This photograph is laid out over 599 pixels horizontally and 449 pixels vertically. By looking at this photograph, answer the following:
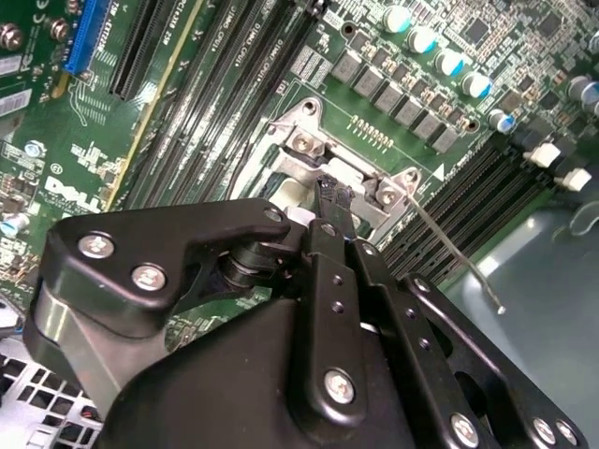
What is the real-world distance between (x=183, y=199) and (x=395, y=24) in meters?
0.115

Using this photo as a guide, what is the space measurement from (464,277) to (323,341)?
0.498ft

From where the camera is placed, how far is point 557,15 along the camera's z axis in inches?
5.32

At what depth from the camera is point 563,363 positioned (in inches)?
5.51

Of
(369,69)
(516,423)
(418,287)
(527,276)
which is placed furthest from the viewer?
(527,276)

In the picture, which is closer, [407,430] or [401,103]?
[407,430]

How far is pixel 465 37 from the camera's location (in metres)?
0.139

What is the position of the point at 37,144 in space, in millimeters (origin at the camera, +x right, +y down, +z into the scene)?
(-116, -34, 163)

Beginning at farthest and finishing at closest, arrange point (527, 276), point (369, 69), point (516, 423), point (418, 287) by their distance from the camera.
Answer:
point (527, 276) → point (369, 69) → point (418, 287) → point (516, 423)

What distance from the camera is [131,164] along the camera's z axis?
0.166 metres

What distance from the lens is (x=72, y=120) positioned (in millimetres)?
158

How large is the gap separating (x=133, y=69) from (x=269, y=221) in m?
0.081

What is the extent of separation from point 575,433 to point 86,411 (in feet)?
0.922

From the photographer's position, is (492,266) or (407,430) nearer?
(407,430)

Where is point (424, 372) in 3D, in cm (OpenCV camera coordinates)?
(2.6, 3.1, 7.6)

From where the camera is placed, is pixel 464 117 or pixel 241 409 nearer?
pixel 241 409

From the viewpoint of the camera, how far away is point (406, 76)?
0.147 m

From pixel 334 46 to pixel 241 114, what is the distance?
1.79 inches

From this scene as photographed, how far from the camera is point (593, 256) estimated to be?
149mm

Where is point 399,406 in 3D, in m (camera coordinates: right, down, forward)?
(0.021, 0.038, 0.075)

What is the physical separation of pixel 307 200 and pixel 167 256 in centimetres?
9.2

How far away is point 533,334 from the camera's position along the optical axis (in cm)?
15.6

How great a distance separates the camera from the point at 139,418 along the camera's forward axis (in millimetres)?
52
